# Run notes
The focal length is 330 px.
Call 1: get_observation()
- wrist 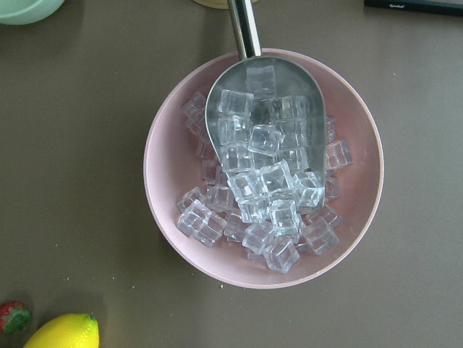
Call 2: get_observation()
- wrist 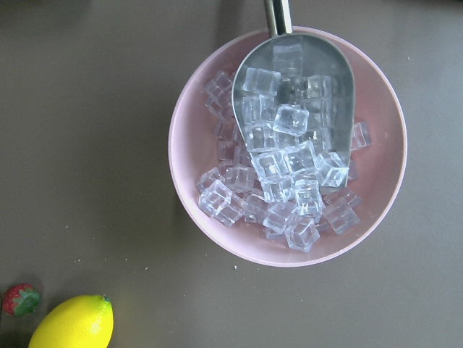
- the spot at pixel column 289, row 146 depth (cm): 29
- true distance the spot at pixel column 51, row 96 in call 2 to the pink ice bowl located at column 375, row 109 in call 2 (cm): 33
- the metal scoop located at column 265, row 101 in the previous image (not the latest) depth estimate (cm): 29
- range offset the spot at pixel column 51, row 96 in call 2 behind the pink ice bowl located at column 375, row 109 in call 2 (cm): 6
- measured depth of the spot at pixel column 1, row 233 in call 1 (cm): 37
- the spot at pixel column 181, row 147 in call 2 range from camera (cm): 29
